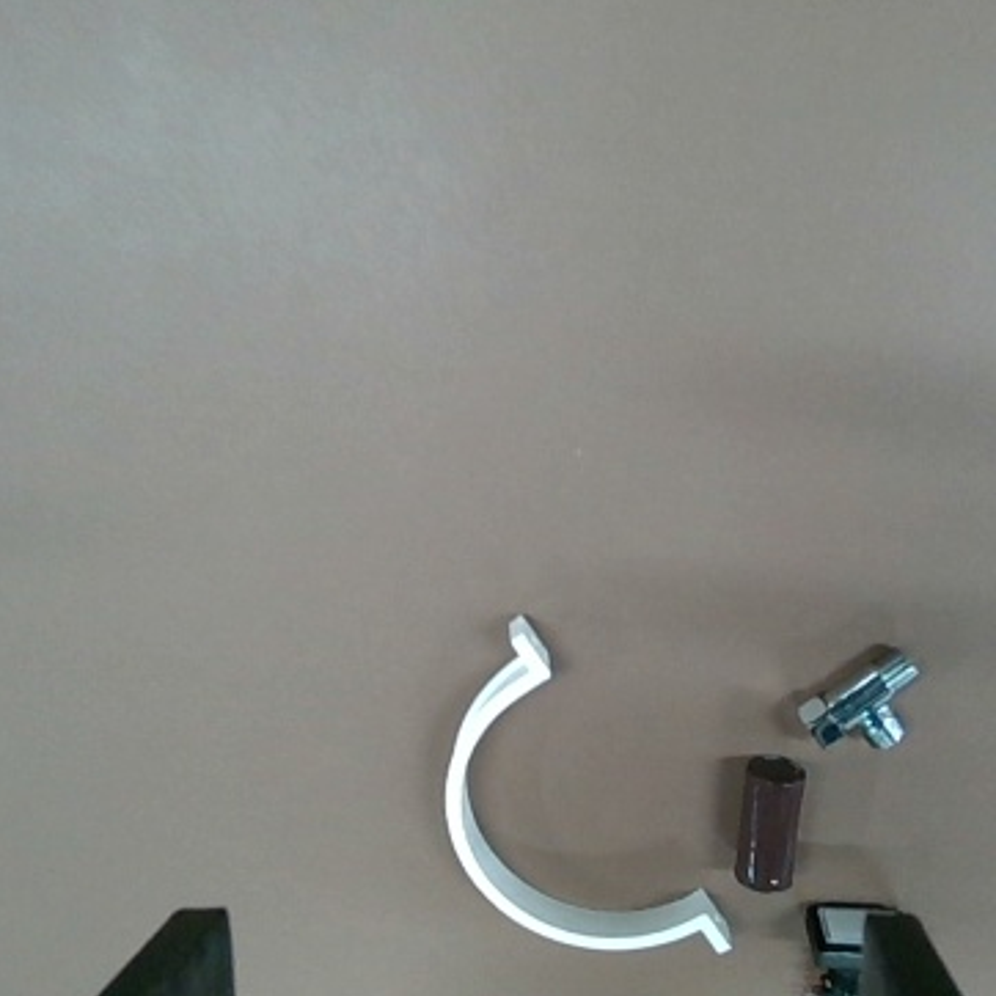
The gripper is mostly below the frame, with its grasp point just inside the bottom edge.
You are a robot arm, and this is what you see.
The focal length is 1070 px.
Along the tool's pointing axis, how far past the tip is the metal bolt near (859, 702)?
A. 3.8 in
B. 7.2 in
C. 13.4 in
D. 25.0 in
C.
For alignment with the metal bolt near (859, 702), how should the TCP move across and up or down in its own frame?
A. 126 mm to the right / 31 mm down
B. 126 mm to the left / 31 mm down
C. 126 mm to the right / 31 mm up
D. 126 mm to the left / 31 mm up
A.
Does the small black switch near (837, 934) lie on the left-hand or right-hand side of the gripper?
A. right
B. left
A.
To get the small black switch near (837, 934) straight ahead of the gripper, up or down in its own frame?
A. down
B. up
A.
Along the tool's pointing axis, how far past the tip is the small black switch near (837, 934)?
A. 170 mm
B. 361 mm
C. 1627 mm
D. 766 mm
B.
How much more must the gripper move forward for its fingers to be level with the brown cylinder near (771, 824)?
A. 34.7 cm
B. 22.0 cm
A.
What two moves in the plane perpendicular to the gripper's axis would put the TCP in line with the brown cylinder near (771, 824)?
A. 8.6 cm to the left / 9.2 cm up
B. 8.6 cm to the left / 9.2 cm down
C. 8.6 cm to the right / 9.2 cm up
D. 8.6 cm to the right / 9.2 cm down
D.
